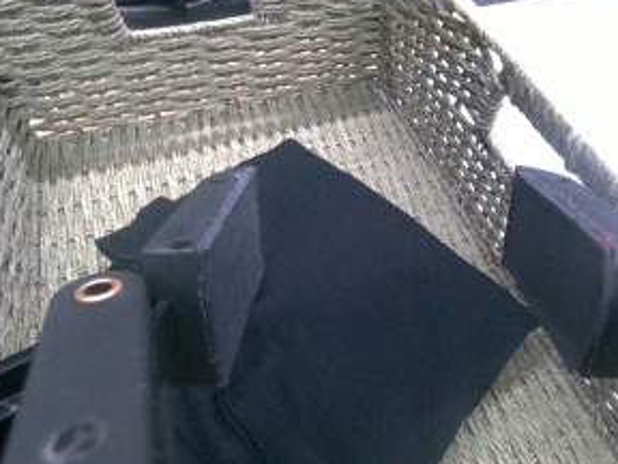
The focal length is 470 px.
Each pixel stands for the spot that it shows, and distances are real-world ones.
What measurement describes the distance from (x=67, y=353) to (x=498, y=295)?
20.0 centimetres

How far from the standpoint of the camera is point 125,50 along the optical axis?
0.30m

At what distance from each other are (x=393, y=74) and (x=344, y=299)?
0.19 meters

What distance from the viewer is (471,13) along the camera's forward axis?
221mm

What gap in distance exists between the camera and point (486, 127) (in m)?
0.23

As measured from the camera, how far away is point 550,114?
0.18 meters

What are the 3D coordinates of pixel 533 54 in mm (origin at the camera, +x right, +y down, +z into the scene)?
(202, -160, 398)

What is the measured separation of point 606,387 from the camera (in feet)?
0.65

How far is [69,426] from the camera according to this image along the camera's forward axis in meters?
0.05

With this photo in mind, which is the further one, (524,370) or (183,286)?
(524,370)

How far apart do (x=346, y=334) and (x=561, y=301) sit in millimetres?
137

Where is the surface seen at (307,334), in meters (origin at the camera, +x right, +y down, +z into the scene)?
(0.000, 0.047, 0.218)

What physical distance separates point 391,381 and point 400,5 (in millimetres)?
225

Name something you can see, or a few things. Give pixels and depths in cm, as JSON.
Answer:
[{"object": "cloth", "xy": [368, 329], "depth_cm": 21.6}, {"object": "basket wall", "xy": [228, 71], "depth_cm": 33.2}]

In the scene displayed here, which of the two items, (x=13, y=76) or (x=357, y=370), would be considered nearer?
(x=357, y=370)

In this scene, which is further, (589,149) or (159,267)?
(589,149)

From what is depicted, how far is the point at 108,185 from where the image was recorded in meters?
0.32

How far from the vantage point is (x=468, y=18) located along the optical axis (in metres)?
0.22
